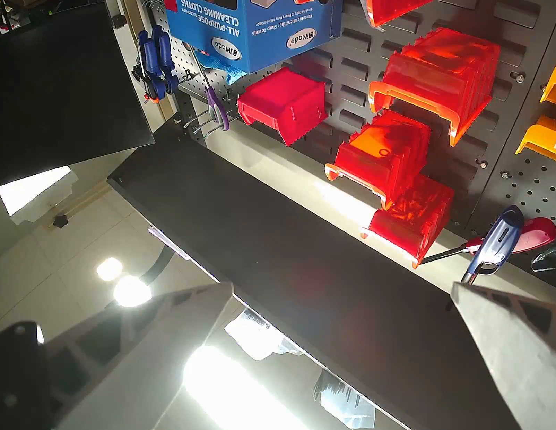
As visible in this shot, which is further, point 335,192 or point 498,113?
point 335,192

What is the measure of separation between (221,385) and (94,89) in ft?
2.514

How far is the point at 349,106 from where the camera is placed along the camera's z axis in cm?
59.9

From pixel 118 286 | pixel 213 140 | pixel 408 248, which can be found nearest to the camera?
pixel 408 248

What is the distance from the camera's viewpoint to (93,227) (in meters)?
2.730

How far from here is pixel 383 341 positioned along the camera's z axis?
2.220 feet

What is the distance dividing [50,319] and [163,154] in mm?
1871

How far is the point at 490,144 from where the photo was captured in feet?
1.444

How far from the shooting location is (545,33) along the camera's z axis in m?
0.299

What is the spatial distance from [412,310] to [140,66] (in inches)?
34.98

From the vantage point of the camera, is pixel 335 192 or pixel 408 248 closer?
pixel 408 248

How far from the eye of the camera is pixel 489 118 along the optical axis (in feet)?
1.372

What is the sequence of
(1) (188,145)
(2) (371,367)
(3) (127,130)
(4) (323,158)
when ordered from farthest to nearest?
(1) (188,145), (3) (127,130), (4) (323,158), (2) (371,367)

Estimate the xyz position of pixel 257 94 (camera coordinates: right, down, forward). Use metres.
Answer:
(-0.040, -0.209, 0.584)

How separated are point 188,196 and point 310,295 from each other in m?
0.466

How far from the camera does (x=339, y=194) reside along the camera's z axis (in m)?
0.973

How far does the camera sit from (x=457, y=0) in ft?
1.149

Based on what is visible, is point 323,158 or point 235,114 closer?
point 323,158

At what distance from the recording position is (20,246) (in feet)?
8.782

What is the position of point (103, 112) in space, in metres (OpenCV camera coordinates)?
(-0.424, -0.240, 0.815)

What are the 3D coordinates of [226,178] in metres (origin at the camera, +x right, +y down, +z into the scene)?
(-0.158, -0.108, 1.037)

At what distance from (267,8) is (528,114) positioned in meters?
0.356

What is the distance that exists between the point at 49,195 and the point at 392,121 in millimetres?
1293
